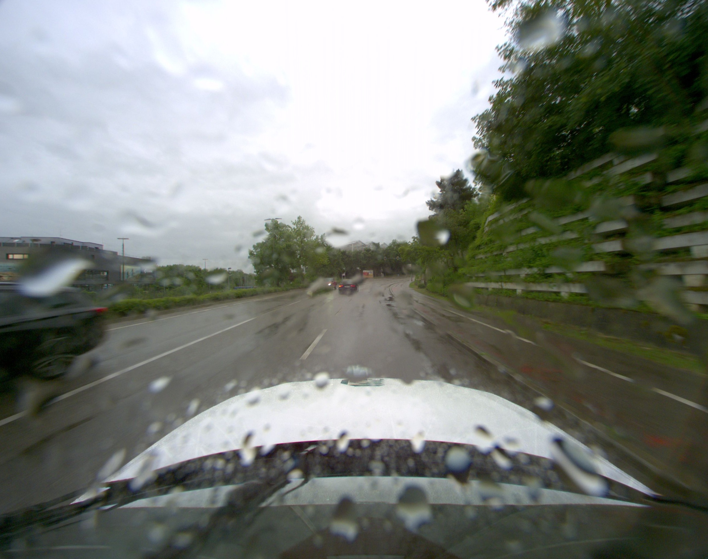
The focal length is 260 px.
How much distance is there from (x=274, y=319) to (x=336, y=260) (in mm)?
43054

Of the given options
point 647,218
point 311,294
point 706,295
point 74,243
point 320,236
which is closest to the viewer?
point 706,295

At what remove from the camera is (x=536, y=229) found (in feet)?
34.0

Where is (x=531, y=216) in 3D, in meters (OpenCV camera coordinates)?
(7.17, -2.53, 11.00)

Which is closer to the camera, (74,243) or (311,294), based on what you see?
(311,294)

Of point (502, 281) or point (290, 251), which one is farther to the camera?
point (290, 251)

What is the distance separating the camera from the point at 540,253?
30.6 feet

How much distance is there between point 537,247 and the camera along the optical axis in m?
9.49

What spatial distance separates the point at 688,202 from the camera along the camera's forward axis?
6.12 m

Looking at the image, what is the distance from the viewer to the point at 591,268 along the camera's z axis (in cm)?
716

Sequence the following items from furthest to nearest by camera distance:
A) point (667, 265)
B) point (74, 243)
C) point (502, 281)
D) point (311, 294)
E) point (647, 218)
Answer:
point (74, 243)
point (311, 294)
point (502, 281)
point (647, 218)
point (667, 265)

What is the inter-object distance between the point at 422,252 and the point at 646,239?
14721 mm

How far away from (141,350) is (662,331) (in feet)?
34.6

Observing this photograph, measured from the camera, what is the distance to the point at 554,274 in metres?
8.95

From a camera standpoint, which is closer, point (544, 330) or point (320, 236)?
point (544, 330)

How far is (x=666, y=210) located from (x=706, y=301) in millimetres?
2998

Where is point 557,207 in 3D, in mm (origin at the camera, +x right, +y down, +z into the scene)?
(6889, -2418, 9217)

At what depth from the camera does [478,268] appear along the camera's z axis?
548 inches

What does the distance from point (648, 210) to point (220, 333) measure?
11.8 meters

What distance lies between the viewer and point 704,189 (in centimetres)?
578

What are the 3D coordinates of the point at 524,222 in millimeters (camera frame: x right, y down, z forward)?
(6870, -2285, 10975)

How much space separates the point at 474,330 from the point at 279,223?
31.0 meters

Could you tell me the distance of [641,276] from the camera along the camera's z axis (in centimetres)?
668
